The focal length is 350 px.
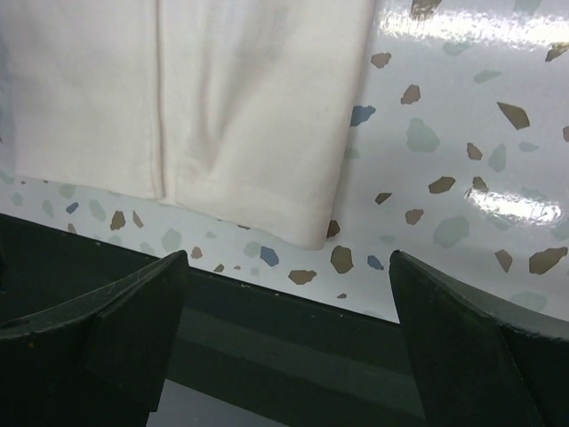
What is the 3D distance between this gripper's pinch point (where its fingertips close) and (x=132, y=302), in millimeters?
68

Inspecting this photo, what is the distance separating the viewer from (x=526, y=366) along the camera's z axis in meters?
0.063

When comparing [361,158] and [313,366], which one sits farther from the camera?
[313,366]

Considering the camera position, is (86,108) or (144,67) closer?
(144,67)

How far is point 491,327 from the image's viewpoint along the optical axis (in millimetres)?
74

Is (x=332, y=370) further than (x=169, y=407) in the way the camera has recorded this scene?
No

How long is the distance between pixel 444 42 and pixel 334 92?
59 millimetres

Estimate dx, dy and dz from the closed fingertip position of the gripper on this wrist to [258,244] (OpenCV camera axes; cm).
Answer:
(-2.1, -0.1, 9.0)

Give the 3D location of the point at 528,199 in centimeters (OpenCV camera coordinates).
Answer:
(12.2, -1.0, 17.9)

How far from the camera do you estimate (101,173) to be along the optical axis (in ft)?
0.861

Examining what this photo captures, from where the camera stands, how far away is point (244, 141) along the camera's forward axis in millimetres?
219

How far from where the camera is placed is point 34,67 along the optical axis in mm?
253

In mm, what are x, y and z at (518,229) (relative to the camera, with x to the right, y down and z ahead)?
(121, 5, 184)

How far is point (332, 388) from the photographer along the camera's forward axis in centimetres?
24.8

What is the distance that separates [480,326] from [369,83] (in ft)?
0.474

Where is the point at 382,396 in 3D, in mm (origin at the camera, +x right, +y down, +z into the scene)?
(62, 121, 237)

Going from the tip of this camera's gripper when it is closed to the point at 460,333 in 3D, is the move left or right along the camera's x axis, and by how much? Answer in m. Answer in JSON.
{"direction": "right", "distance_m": 0.044}

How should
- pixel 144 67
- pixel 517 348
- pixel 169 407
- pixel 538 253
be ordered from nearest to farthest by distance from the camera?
pixel 517 348 → pixel 538 253 → pixel 144 67 → pixel 169 407

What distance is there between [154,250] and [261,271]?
0.090 metres

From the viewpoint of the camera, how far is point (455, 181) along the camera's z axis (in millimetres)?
187

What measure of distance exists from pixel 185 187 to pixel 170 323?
0.132 metres

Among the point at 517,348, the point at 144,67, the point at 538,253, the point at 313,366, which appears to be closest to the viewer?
the point at 517,348

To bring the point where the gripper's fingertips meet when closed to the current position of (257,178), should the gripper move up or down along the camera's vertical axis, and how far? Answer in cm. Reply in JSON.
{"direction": "up", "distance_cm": 4.4}

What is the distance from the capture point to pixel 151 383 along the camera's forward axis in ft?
0.361

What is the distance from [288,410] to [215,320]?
0.291ft

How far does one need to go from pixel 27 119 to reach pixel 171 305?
24.3 centimetres

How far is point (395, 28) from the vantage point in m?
0.175
